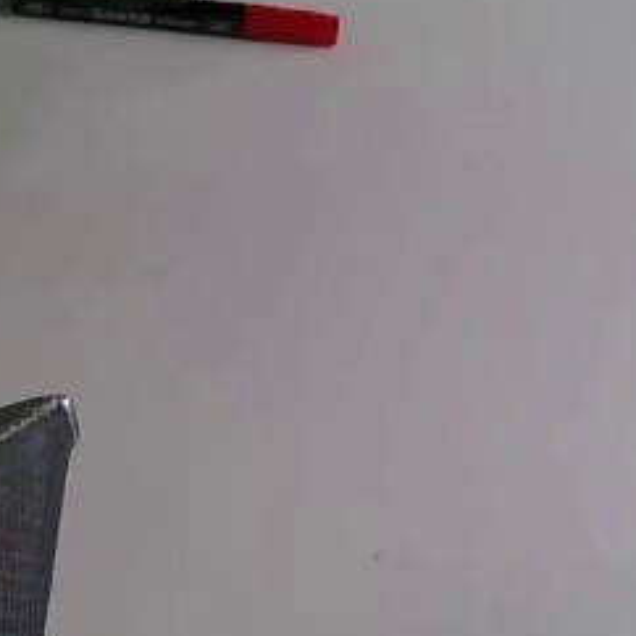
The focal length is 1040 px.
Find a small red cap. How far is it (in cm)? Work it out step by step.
Position in the image: (269, 24)
Endpoints: (246, 21), (338, 31)
Apparent size = √((338 − 246)² + (31 − 21)²) = 93 px
Real size ≈ 3.3 cm
Depth = focal length × real size / apparent size = 1040 × 3.3 / 93 = 36.9 cm
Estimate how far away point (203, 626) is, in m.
0.233
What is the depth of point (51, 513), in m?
0.096
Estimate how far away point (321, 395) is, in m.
0.276
